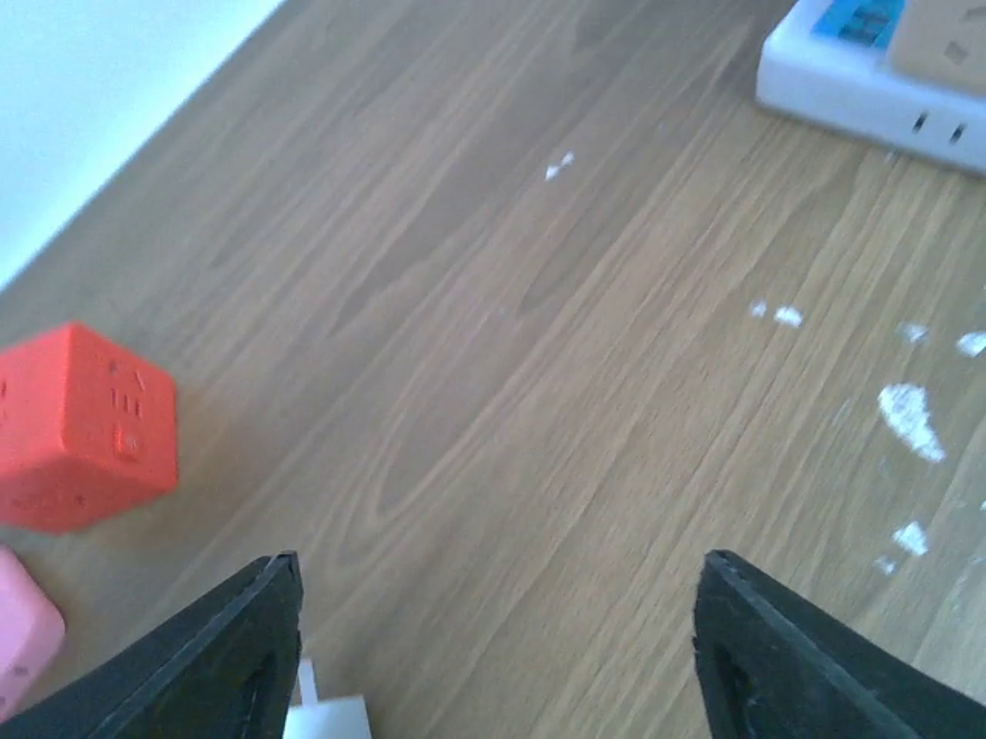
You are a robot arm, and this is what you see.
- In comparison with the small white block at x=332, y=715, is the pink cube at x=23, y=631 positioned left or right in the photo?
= left
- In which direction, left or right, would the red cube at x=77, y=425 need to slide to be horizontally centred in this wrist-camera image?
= right
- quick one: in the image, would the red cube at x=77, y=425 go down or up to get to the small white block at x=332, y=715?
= down
